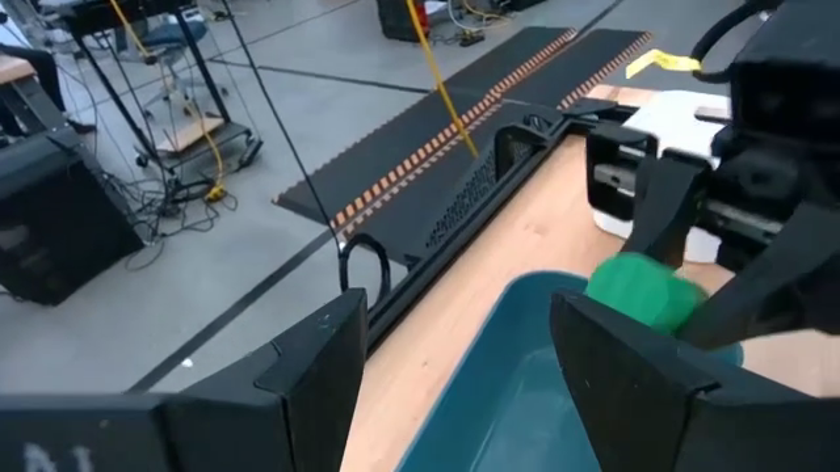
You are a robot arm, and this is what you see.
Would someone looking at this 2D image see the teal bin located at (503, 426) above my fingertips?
No.

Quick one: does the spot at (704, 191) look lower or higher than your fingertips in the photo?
Higher.

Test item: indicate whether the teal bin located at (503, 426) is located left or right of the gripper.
Right.

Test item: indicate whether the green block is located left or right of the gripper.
Right.

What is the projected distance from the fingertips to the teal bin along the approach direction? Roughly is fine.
Roughly 14 cm.

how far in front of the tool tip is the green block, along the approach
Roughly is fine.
Roughly 4 cm.

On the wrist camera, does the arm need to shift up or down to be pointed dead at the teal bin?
Down.

